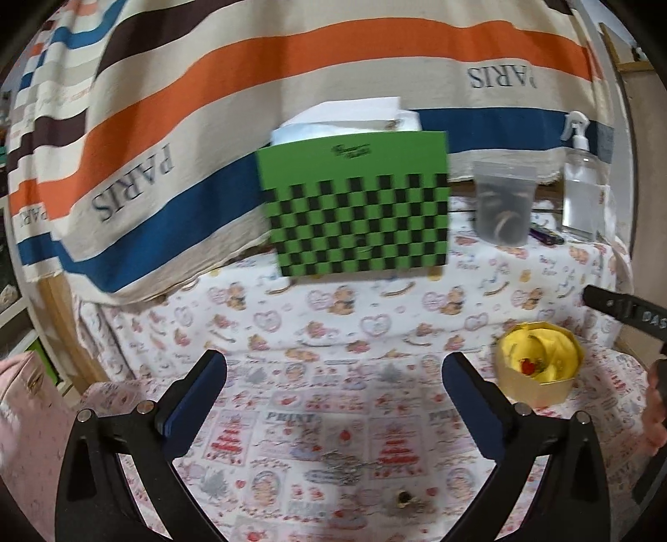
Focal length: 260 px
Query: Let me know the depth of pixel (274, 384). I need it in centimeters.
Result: Roughly 30.2cm.
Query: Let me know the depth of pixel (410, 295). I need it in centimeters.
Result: Roughly 28.3cm.
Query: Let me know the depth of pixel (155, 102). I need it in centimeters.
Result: Roughly 18.9cm.
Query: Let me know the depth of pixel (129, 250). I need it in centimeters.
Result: Roughly 25.1cm.
